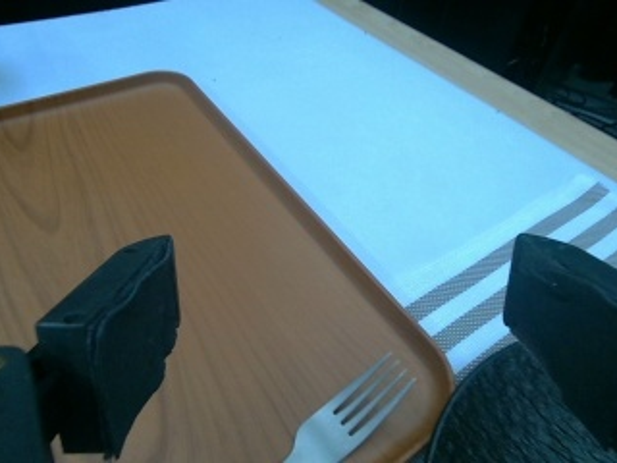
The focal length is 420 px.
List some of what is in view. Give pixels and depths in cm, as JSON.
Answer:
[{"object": "tines", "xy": [359, 400], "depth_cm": 20.9}]

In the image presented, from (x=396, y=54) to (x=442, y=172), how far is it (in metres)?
0.203

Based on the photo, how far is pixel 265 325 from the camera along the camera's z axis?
0.236 metres

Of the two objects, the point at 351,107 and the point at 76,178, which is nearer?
the point at 76,178

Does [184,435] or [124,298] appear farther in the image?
[184,435]

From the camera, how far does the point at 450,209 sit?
310mm

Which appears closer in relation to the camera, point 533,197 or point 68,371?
point 68,371

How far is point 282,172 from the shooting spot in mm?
325

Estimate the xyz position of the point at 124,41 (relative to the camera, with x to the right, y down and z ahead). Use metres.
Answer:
(-0.202, -0.208, 0.455)

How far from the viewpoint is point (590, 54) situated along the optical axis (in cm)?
173.0

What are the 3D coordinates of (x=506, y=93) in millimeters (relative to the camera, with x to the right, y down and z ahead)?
(209, -146, 444)

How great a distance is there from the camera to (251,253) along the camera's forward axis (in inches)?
10.57

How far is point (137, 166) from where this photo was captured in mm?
316

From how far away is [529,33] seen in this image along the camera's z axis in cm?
151.3

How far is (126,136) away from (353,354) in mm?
254

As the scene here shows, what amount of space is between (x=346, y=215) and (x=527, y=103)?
10.56 inches

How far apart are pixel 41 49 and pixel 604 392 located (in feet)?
1.756

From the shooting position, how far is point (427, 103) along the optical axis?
0.408 m
